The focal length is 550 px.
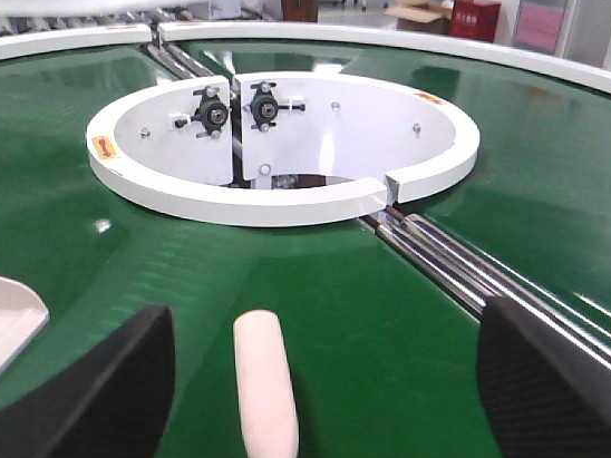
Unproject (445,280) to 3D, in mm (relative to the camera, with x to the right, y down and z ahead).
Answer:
(158, 58, 620)

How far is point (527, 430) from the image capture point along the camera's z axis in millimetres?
97

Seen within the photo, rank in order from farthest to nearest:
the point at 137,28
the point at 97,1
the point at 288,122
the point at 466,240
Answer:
the point at 97,1 > the point at 137,28 > the point at 288,122 > the point at 466,240

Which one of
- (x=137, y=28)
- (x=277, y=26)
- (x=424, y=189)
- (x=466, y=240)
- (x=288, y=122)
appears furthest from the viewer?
(x=277, y=26)

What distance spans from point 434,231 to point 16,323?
48.3 centimetres

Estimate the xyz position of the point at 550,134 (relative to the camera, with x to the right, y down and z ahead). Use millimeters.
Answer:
(473, -184, 1047)

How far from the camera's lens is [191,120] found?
1.091 m

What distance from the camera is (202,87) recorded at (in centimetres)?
109.3

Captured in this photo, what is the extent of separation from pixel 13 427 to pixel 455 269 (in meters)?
0.605

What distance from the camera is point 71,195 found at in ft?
2.481

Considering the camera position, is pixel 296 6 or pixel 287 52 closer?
pixel 287 52

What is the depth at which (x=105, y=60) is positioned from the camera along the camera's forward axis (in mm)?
1365

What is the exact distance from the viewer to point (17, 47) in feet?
4.345

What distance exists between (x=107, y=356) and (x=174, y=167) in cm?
100.6

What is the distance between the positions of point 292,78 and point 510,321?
1.129 meters

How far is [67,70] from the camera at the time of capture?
4.178 feet

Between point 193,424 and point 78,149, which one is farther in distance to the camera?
point 78,149

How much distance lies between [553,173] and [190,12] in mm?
1590

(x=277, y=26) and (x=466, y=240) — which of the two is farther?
(x=277, y=26)

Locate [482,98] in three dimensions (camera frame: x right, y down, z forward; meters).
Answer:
(0.404, -0.298, 1.236)

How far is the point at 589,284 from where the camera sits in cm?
62.3

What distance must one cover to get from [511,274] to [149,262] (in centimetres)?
41.4

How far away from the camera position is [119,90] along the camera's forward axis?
115.9cm
